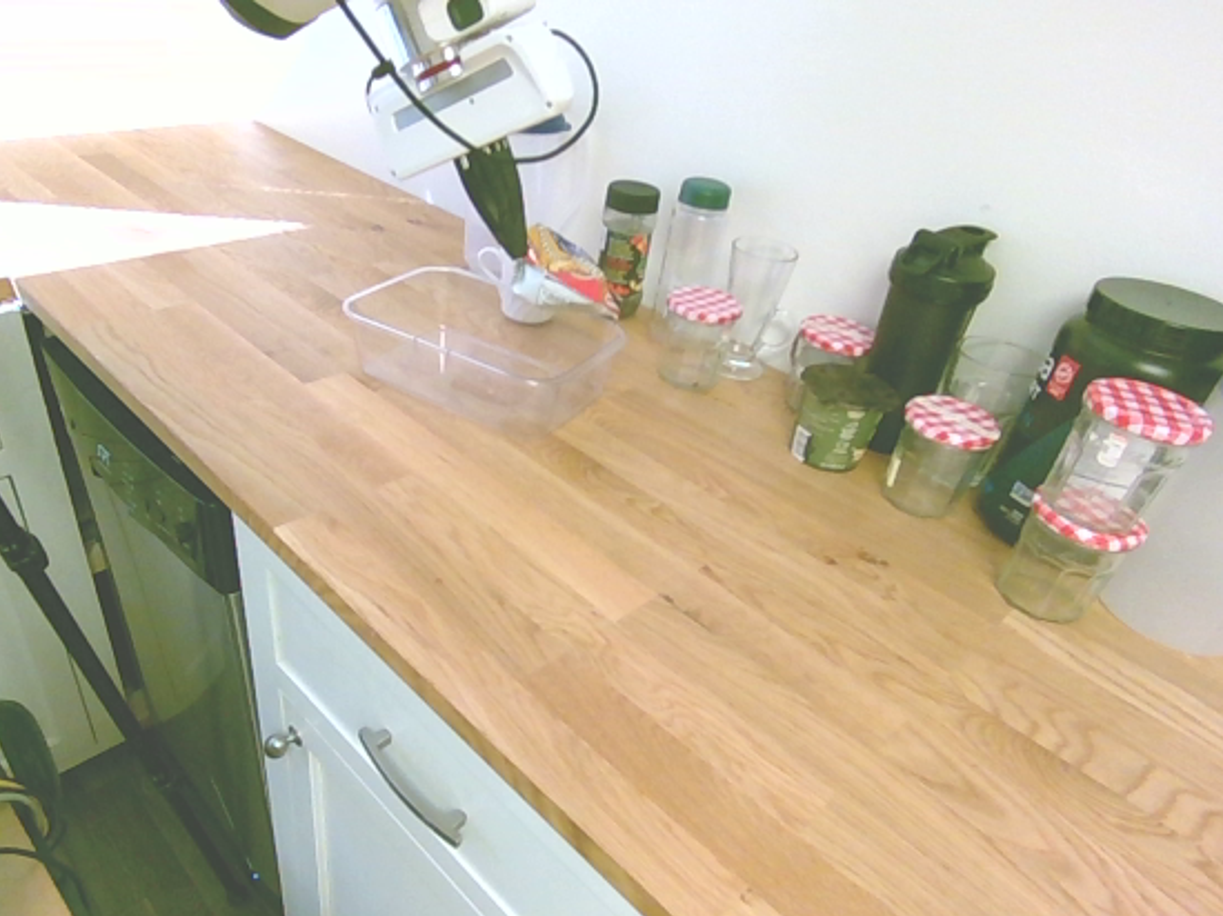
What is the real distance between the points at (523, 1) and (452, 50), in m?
0.07
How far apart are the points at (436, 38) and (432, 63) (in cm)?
2.7
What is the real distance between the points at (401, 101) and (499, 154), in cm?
10.5
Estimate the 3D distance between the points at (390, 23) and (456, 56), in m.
0.06
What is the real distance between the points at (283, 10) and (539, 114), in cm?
20.3
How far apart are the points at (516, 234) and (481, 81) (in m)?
0.12
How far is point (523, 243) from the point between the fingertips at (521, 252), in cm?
1.2
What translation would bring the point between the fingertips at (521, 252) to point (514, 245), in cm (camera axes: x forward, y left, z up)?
-1.4, 0.6, 0.2
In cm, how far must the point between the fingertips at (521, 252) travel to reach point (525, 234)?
1.7
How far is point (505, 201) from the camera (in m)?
0.77
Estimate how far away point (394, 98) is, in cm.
77.4
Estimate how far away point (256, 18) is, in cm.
64.5
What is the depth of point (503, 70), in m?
0.70
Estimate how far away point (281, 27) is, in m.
0.66
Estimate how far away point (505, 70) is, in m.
0.70
